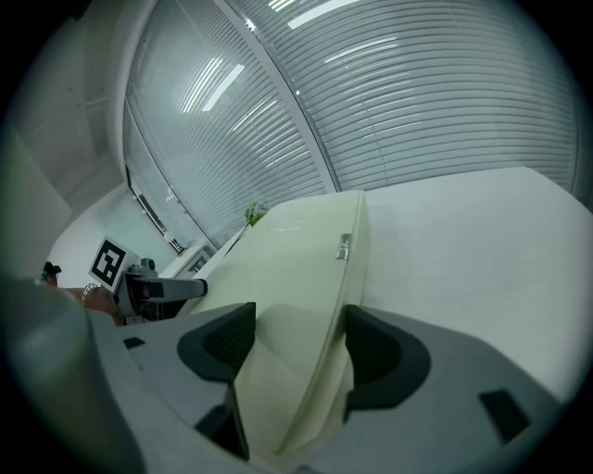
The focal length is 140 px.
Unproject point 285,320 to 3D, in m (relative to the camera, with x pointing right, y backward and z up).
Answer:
(-0.008, -0.088, -0.059)

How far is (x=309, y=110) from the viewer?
1.050ft

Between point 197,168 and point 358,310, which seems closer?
point 358,310

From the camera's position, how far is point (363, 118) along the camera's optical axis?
28.4 centimetres

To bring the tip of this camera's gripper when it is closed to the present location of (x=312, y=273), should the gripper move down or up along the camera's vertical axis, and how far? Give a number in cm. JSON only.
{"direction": "up", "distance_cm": 2.3}

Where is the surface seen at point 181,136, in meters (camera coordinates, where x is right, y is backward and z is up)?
(-0.611, -0.513, 0.520)

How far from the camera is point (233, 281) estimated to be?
0.133 m

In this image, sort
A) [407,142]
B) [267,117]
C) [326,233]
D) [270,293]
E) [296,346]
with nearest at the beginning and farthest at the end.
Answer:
[296,346], [270,293], [326,233], [407,142], [267,117]

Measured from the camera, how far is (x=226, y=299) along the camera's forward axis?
0.118m

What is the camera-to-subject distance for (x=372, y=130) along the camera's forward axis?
0.295m

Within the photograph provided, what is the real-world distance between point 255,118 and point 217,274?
0.500 meters

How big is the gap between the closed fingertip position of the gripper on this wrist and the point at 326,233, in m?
0.068

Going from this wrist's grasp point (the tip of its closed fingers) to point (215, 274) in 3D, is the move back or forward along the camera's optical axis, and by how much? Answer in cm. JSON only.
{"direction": "forward", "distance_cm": 4.6}

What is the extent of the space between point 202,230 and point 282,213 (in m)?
1.127

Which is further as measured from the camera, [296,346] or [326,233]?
[326,233]

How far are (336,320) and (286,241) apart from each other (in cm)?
8.8

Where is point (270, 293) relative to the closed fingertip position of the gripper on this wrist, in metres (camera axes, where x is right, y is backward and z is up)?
(-0.015, -0.001, 0.006)

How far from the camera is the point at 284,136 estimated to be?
394 millimetres

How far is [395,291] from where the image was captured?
0.154 metres

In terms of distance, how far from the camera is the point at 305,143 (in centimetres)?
35.9

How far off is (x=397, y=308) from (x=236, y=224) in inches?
32.16

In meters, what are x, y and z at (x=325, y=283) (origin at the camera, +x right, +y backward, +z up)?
(0.020, -0.097, -0.035)

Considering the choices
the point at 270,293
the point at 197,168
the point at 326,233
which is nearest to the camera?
the point at 270,293

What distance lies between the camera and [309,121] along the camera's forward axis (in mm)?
327

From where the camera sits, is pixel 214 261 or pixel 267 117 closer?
pixel 267 117

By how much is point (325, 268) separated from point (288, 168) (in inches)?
17.56

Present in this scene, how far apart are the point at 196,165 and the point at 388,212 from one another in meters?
0.868
